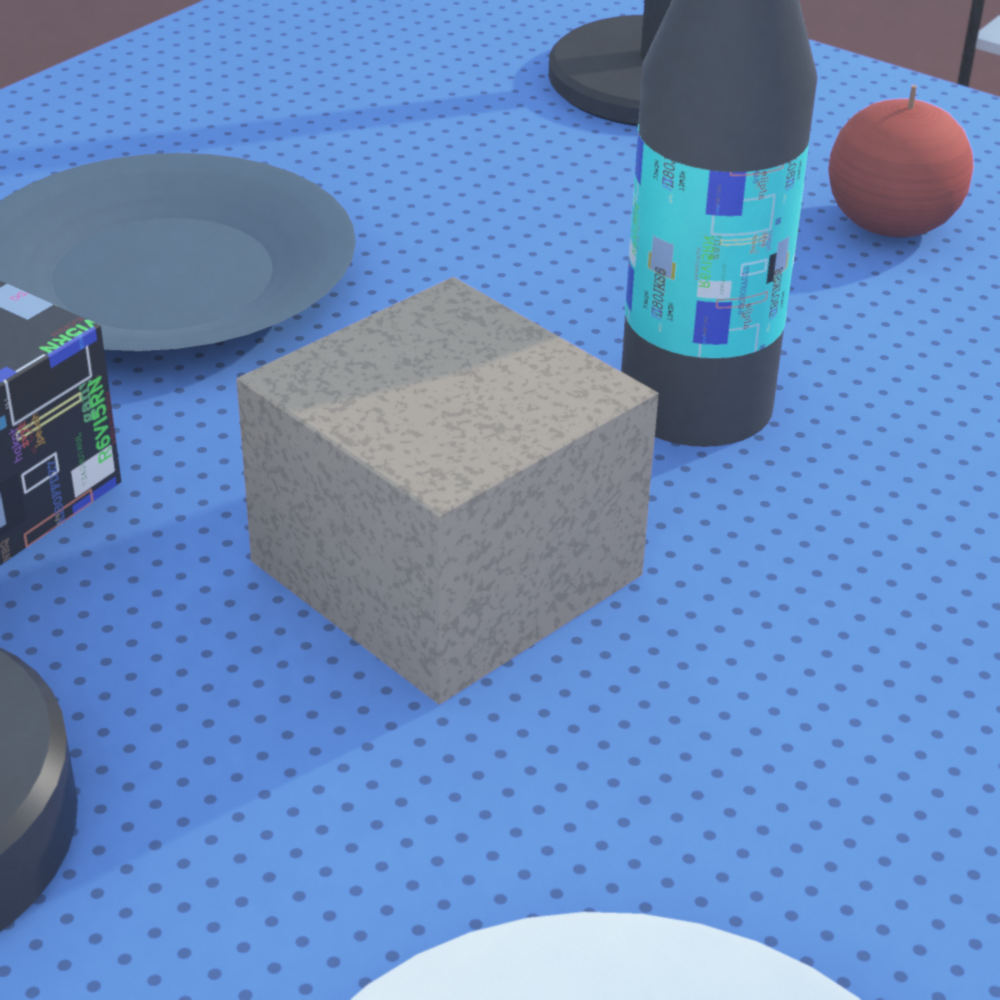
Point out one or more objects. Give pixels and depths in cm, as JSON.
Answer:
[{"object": "plate", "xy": [175, 246], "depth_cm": 79.9}]

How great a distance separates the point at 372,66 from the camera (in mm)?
955

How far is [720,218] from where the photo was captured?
0.638 m

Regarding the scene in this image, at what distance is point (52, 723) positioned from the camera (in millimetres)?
527

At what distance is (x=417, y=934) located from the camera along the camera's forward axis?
51.3 centimetres

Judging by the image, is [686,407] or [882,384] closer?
[686,407]

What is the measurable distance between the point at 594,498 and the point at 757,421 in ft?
0.430

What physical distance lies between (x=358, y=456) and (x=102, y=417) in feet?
0.438

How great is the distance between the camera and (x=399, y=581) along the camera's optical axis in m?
0.570

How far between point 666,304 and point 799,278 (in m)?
0.149

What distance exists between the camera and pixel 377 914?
0.518 meters

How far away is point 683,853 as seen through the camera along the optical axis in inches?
21.19

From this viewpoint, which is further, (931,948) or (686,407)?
(686,407)

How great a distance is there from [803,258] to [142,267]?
285 millimetres

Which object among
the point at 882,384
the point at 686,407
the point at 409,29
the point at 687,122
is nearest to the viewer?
the point at 687,122

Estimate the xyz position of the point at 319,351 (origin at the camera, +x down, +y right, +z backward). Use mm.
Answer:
(-48, -59, -604)

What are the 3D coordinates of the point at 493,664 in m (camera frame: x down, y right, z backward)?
(0.053, -0.002, -0.595)

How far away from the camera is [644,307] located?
0.675 m
